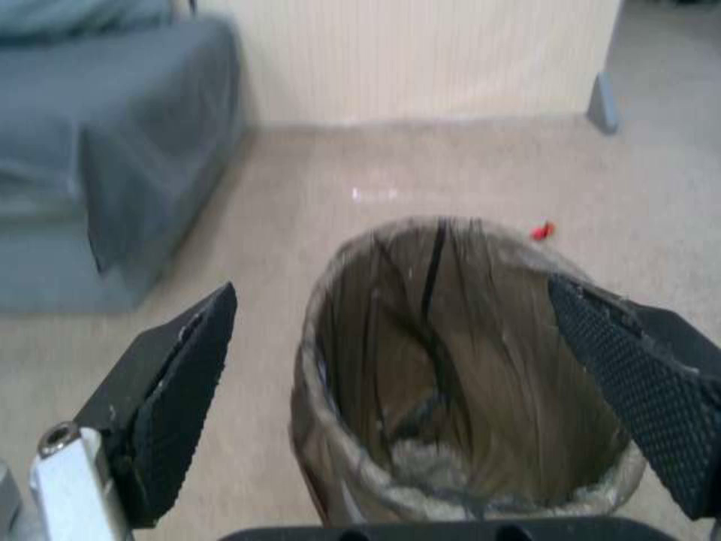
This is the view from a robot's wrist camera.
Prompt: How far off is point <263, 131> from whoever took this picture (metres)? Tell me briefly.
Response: Point <263, 131> sits 1.292 metres from the camera.

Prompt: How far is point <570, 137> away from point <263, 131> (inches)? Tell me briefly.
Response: Straight-line distance, point <570, 137> to point <263, 131>: 40.0 inches.

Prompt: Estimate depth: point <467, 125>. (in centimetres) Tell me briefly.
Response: The camera sees point <467, 125> at a depth of 128.1 centimetres.

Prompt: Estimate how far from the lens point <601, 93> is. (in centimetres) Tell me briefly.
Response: The camera is separated from point <601, 93> by 118.1 centimetres.

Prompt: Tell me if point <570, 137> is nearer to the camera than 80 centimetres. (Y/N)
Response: N.

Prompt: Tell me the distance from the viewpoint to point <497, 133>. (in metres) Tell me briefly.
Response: Point <497, 133> lies at roughly 1.215 metres from the camera.

